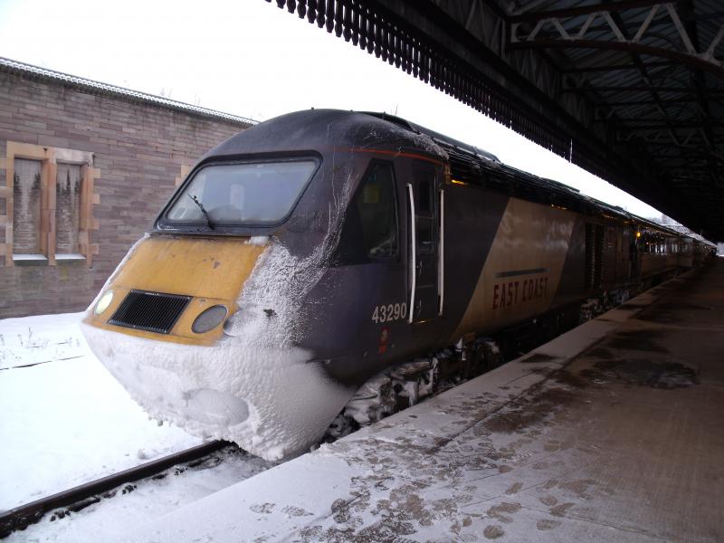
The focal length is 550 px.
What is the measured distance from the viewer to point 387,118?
5.92 metres

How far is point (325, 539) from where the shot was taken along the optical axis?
9.18 feet

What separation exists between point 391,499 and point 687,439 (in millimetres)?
2738

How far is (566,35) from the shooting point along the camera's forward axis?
29.0ft

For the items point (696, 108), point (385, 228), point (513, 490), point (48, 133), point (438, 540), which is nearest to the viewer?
point (438, 540)

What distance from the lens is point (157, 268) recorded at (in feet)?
15.1

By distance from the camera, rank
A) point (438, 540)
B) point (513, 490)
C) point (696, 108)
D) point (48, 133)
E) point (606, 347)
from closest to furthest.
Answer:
point (438, 540) < point (513, 490) < point (606, 347) < point (48, 133) < point (696, 108)

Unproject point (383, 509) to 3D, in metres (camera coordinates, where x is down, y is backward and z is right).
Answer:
(1.35, -3.11, 0.12)

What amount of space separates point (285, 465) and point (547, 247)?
22.2 ft

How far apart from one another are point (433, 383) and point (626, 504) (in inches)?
111

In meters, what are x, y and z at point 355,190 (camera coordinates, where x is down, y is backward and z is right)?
(-0.68, -4.60, -0.06)

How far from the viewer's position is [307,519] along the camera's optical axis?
299cm

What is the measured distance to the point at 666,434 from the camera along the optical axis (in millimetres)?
4527

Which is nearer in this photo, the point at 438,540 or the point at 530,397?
the point at 438,540

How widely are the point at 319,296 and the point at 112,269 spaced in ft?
38.9

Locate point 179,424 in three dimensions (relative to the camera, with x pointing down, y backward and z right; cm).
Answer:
(124, -444, -148)

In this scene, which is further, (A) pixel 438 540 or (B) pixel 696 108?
(B) pixel 696 108

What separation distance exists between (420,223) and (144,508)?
353cm

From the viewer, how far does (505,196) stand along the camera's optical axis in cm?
741

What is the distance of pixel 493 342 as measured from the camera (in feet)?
24.2

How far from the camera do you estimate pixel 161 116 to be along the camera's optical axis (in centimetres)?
1474

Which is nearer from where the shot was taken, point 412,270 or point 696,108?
point 412,270

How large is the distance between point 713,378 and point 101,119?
1369 cm
